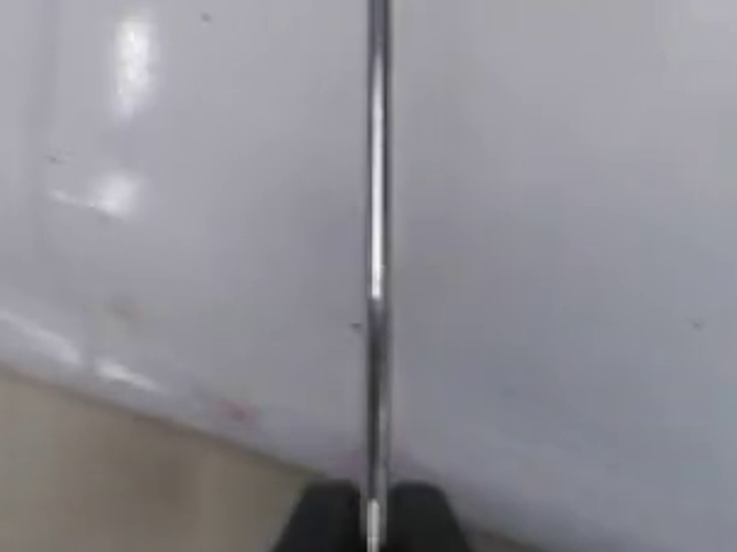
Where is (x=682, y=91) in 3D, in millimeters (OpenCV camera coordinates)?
(51, -30, 196)

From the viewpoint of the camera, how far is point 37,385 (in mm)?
138

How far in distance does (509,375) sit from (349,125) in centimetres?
4.5

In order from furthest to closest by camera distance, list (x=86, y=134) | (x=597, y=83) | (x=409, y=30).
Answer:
(x=597, y=83) → (x=409, y=30) → (x=86, y=134)

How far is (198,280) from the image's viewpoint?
0.148m

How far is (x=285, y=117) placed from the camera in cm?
15.5

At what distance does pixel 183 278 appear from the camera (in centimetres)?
14.6

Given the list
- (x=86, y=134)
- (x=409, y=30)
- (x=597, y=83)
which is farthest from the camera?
(x=597, y=83)

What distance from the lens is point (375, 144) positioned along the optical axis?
161 millimetres

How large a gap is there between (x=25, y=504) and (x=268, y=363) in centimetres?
3.3

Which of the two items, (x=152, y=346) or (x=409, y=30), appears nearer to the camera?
(x=152, y=346)

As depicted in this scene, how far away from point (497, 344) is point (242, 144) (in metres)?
0.050

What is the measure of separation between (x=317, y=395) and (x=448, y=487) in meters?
0.024

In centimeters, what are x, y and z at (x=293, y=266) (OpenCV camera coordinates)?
(-1.0, -0.1, 15.6)

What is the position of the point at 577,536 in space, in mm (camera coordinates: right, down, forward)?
(30, 38, 175)

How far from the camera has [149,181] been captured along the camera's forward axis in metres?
0.144

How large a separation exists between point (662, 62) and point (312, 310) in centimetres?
7.7

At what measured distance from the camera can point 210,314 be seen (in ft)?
0.485

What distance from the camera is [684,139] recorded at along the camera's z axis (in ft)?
0.645

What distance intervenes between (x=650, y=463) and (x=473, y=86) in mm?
67

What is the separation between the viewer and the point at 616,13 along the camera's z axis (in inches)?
7.39

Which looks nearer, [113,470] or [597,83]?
[113,470]

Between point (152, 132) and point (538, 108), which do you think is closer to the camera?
point (152, 132)
